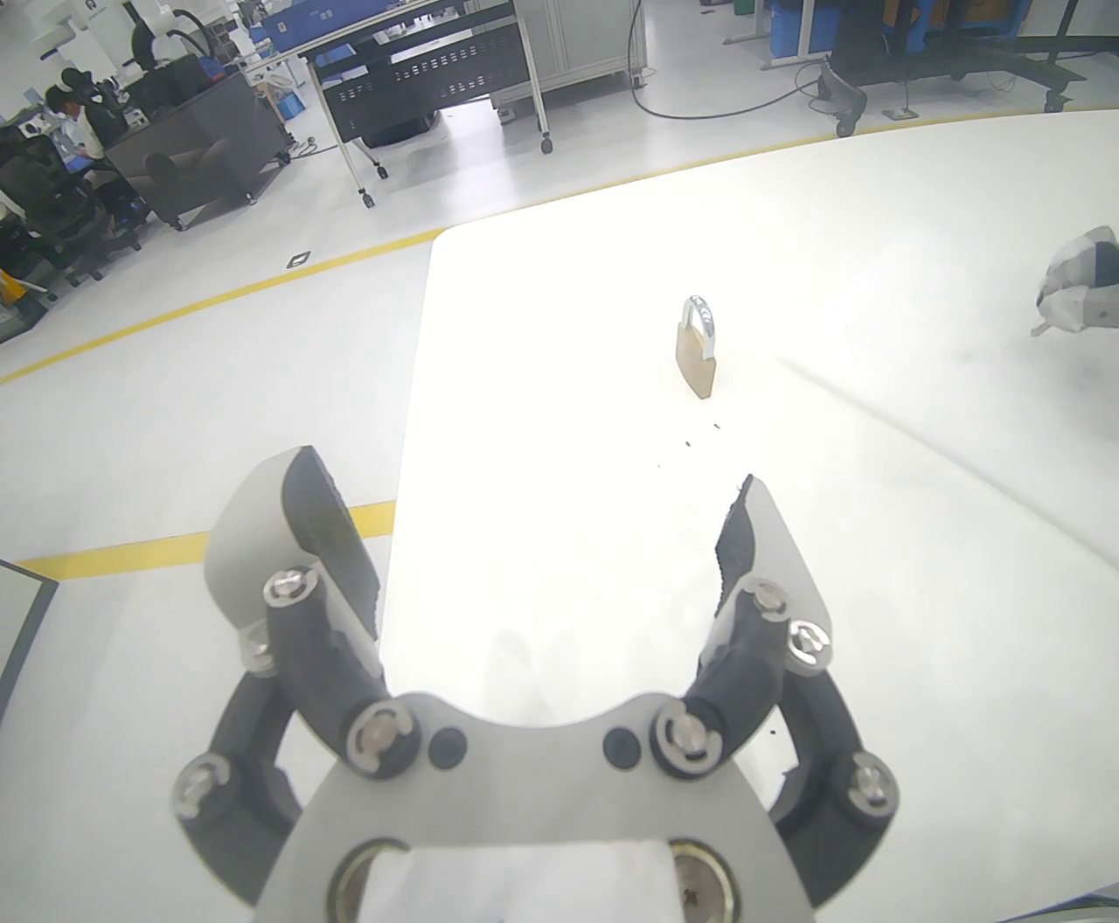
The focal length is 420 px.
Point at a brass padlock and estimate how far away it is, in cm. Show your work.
Pixel: (693, 347)
Opposite edges: (695, 296), (695, 394)
Size in pixels = 394 - 296 = 98 px
Physical size ≈ 6.5 cm
Distance from the camera = focal length × physical size / size in pixels = 420 × 6.5 / 98 = 27.9 cm
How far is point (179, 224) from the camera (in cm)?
286.7
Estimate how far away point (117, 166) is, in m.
2.525
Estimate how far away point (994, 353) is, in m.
0.256
